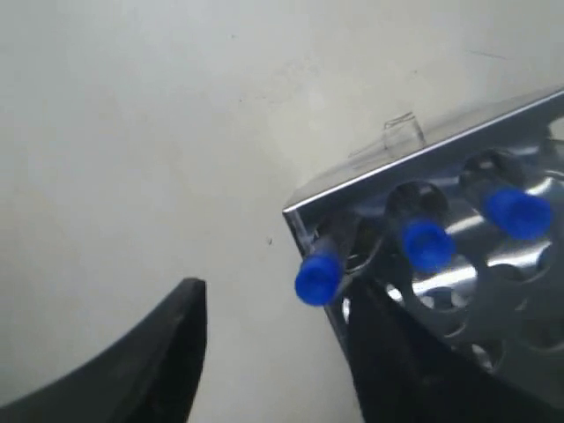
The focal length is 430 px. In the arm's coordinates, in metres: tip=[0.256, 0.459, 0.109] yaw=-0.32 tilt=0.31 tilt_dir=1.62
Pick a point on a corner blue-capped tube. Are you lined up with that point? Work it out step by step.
Corner blue-capped tube: at (317, 278)
Spot straight below the gripper: (300, 239)
Gap right in the image: about 0.010 m
Gap up in the image: about 0.012 m (measured in the arm's xy plane; from this camera angle, the point appears below the landing spot)
Image right, in the arm's axes = (cos(yaw), sin(yaw)) = (cos(-0.32), sin(-0.32)) = (0.949, -0.315)
Image up, in the arm's axes = (-sin(yaw), cos(yaw)) = (0.315, 0.949)
Move = gap right * image right + gap up * image up = 0.010 * (0.949, -0.315) + 0.012 * (0.315, 0.949) = (0.013, 0.008) m
Goal = tip + move = (0.256, 0.459) + (0.013, 0.008) = (0.269, 0.467) m
Length of the move = sqrt(0.013^2 + 0.008^2) = 0.015 m
Lined up (within 0.02 m)? 0.015 < 0.02, so yes
